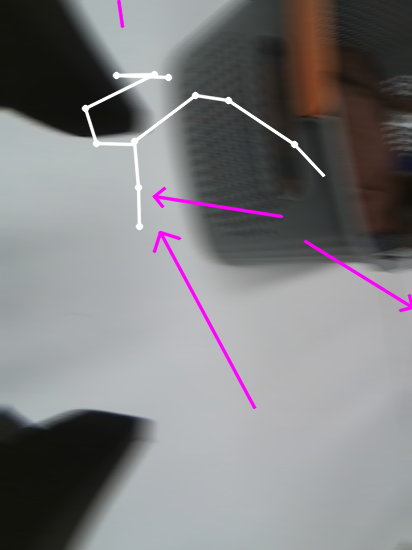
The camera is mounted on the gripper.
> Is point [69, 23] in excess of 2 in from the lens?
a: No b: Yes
b: Yes
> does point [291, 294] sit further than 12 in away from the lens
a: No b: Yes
b: Yes
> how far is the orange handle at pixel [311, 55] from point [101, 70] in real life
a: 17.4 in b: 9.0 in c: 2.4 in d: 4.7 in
b: 9.0 in
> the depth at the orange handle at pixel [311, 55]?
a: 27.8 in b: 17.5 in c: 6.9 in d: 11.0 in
d: 11.0 in
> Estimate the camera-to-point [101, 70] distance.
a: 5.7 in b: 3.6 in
b: 3.6 in
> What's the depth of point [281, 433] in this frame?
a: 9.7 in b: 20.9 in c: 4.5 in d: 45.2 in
b: 20.9 in
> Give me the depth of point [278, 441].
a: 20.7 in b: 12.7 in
a: 20.7 in
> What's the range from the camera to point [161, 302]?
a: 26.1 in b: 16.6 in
b: 16.6 in
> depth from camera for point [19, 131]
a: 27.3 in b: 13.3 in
b: 13.3 in
